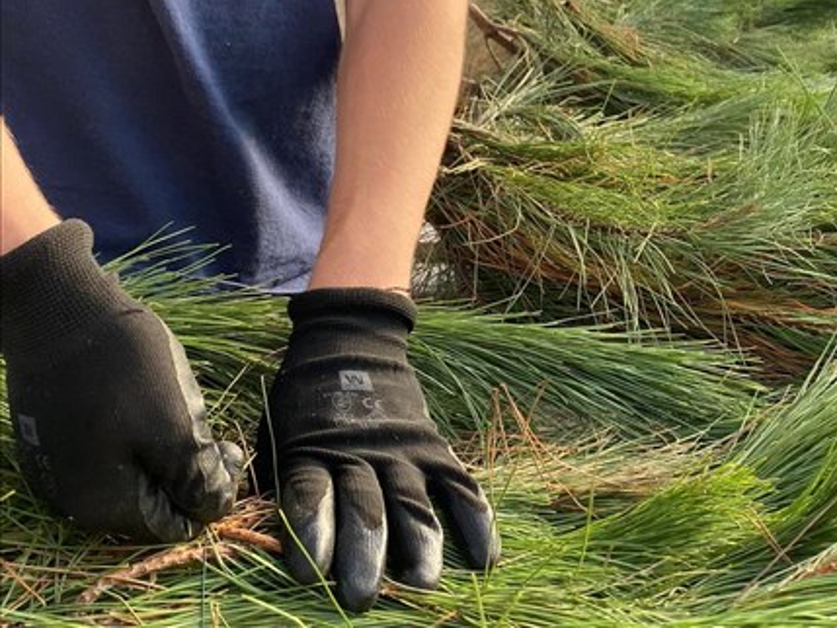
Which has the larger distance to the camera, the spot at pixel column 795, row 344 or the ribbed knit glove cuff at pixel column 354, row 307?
The spot at pixel column 795, row 344
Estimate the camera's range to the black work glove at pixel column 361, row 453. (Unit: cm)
125.1 centimeters
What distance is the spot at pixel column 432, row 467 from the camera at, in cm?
125.9 centimeters
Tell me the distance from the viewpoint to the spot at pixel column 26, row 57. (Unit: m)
1.708 meters
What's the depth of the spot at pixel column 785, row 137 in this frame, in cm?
191.8 centimeters
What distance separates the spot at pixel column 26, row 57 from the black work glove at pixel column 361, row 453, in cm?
63.0 centimeters
